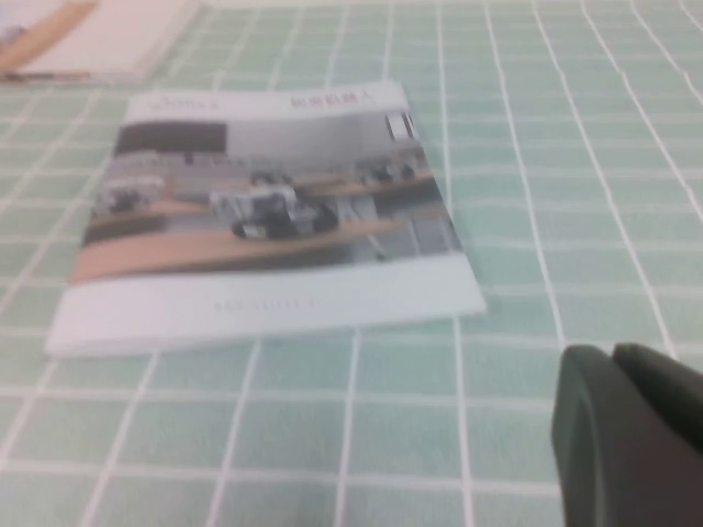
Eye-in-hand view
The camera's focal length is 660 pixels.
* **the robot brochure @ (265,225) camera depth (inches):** 15.0
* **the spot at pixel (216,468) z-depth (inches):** 10.3
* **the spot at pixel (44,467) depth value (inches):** 10.5
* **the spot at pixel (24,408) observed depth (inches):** 11.5
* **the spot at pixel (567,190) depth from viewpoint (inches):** 16.0
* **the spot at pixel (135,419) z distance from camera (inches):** 11.1
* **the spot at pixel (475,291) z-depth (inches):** 13.1
